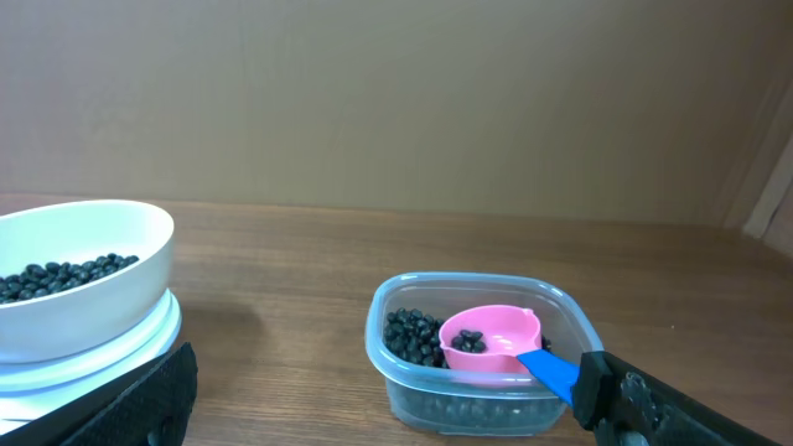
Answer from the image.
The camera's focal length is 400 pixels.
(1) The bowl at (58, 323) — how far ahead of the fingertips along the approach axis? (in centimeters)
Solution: 13.3 cm.
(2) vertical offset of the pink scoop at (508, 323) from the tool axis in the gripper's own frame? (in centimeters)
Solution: Down 13.7 cm.
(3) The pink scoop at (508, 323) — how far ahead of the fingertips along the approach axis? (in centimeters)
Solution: 18.8 cm.
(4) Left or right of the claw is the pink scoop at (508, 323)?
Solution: Right.
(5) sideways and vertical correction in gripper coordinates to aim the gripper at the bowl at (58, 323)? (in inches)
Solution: Left 8.5 in; down 3.7 in.
